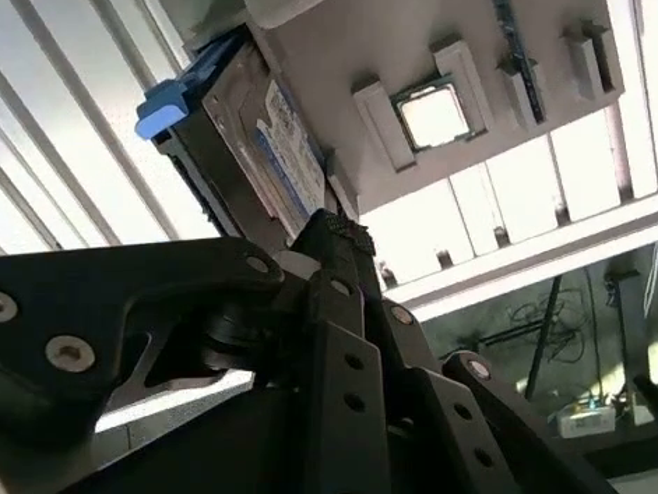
Q: Find the distance between the point at [588, 327] and the camera. A rough figure will do. Tell me briefly.
A: Looks like 145 cm.
Q: dist the point at [330, 64] to the point at [405, 288]? A rough figure will do. Tell me briefly.
A: Straight line: 16 cm.
Q: Camera-to-point at [44, 392] range? A rough figure will do. Tell me briefly.
A: It's 6 cm away.
Q: What is the depth value of the point at [506, 469]? A rough figure will do. Tell me briefly.
A: The point at [506, 469] sits about 8 cm away.
